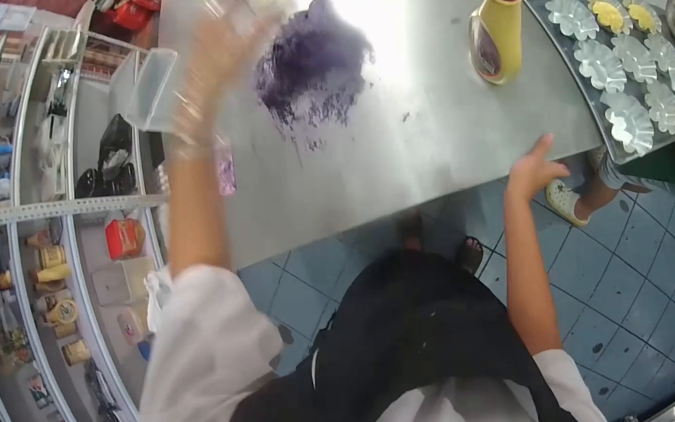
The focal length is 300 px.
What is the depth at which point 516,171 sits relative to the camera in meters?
0.389

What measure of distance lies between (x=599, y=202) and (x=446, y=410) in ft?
4.053

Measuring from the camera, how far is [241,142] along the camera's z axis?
0.573 metres

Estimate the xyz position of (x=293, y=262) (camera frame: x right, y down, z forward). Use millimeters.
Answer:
(-232, 264, 1532)

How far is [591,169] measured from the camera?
96.4 cm

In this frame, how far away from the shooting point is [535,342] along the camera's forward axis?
0.286 m

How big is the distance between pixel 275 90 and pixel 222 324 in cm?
44.7

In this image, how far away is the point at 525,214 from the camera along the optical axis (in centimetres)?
36.7

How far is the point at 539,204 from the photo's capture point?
3.618 feet

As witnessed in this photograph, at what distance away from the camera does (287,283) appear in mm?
1562

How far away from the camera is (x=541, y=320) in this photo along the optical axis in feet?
0.973

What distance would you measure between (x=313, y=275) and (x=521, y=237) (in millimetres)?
1223

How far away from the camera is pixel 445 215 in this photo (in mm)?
1239

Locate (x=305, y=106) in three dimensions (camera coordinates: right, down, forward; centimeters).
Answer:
(-6.1, -18.8, 51.7)

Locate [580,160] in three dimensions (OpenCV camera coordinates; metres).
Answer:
(1.094, -0.271, 1.020)

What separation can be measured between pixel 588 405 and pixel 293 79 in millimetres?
640
